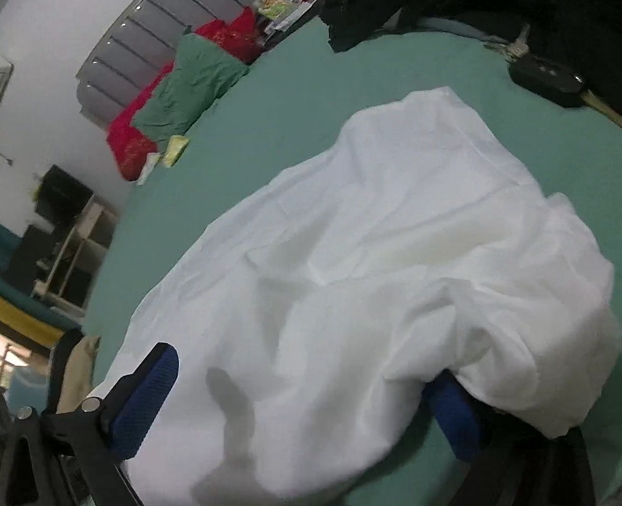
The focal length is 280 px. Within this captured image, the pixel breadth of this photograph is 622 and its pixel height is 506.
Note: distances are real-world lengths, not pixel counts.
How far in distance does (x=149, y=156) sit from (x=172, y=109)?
345 millimetres

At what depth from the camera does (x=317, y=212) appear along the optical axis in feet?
0.59

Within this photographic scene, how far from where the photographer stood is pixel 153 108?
1.02 metres

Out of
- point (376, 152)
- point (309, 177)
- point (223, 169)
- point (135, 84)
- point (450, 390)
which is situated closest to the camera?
point (450, 390)

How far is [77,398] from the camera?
343 millimetres

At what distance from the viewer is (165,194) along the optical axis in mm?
613

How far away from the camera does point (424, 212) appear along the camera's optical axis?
129 mm

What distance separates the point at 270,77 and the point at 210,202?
1.315 ft

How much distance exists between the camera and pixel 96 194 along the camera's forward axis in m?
1.64

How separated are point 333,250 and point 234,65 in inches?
40.99

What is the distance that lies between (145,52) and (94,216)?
116.2cm

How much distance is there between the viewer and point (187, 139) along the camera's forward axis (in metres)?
0.76

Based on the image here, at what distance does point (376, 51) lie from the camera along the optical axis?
0.982ft

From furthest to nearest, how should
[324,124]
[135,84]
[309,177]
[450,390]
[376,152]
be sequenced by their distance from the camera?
[135,84]
[324,124]
[309,177]
[376,152]
[450,390]

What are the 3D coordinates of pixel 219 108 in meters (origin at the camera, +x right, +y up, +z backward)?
(-0.276, 0.455, -0.750)

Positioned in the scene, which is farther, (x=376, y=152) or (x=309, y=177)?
(x=309, y=177)

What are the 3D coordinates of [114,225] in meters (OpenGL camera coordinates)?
(-1.464, 0.225, -1.698)

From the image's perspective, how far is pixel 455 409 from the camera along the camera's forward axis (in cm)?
7.0

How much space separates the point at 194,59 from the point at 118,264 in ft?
2.69

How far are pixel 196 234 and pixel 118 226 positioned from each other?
1005 mm

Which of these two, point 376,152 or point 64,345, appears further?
point 64,345

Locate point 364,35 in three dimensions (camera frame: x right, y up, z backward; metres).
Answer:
(0.089, 0.339, -0.329)

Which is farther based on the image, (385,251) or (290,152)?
(290,152)
